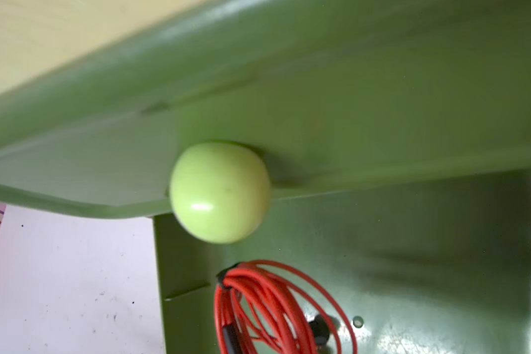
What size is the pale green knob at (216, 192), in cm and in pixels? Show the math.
True span: about 2.2 cm
Opposite edges: (168, 192), (270, 192)
Apparent span = 270 - 168 = 102 px
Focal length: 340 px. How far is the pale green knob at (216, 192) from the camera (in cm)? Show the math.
Depth = focal length * true span / apparent span = 340 * 2.2 / 102 = 7.3 cm
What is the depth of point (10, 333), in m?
0.450
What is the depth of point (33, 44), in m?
0.063
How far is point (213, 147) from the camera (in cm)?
7.3
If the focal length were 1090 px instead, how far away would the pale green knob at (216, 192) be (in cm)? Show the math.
Depth = focal length * true span / apparent span = 1090 * 2.2 / 102 = 23.5 cm
